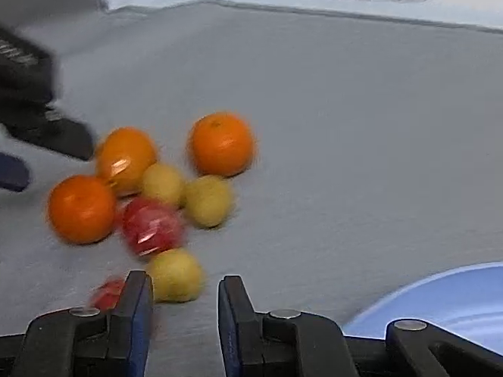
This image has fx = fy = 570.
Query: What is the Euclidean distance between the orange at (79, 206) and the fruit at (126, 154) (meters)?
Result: 0.042 meters
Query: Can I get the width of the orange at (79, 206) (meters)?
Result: 0.036 meters
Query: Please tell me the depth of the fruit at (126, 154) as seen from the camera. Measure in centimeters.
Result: 31.4 centimeters
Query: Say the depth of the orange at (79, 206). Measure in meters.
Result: 0.291 meters
